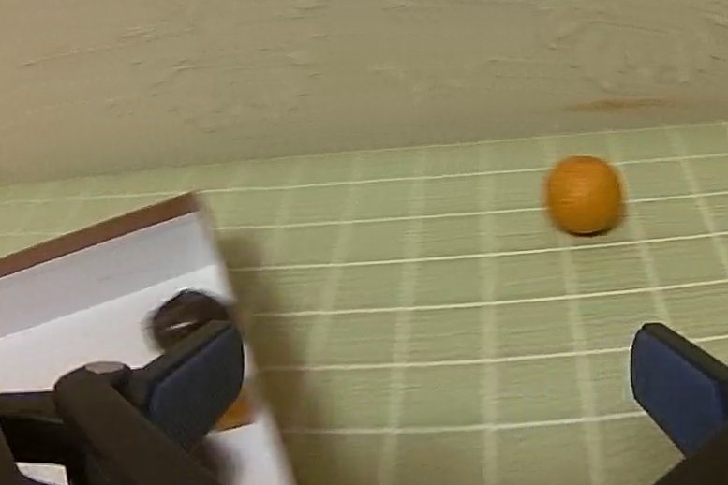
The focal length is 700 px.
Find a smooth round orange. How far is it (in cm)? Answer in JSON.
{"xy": [585, 192], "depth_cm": 32.6}
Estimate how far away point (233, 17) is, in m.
0.42
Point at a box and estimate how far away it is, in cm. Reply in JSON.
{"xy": [59, 306], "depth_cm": 32.1}
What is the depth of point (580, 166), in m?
0.33
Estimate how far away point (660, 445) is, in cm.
23.0
